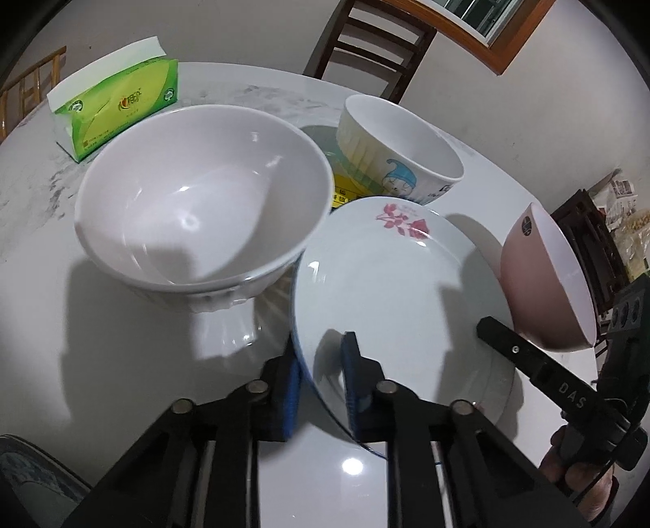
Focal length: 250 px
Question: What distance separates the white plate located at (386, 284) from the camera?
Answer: Close to 16.2 cm.

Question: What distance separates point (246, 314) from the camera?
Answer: That's 12.9 cm.

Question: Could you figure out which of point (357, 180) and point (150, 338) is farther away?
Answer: Point (357, 180) is further away.

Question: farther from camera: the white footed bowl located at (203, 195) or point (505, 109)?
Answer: Point (505, 109) sits farther back.

